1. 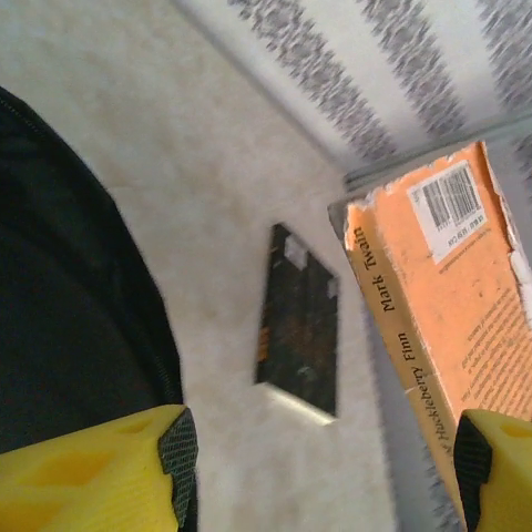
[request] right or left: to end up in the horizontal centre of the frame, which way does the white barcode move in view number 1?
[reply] Left
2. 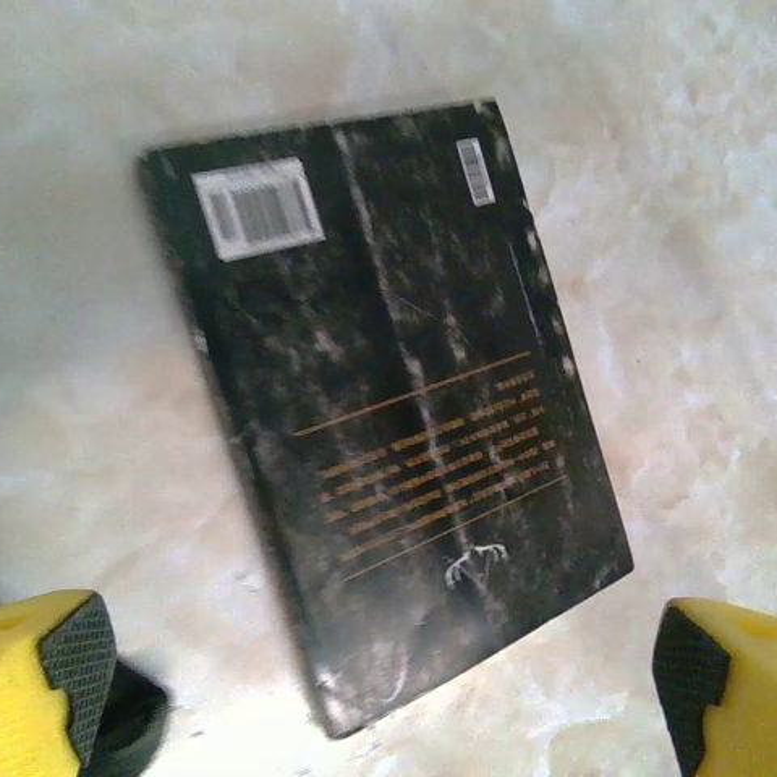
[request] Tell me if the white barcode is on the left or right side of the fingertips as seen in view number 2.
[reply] Left
